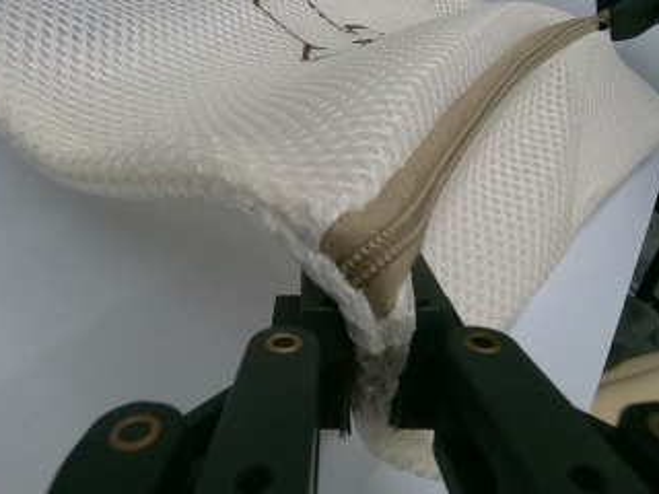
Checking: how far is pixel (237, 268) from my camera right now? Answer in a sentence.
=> That's 141 mm.
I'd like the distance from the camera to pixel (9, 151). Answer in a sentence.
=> It's roughly 136 mm from the lens.
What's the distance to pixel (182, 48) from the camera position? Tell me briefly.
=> About 168 mm.
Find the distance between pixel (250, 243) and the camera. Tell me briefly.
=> About 143 mm.
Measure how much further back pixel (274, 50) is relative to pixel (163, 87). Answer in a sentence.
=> I'd say 40 mm.
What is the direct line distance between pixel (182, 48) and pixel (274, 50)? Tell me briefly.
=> Approximately 42 mm.
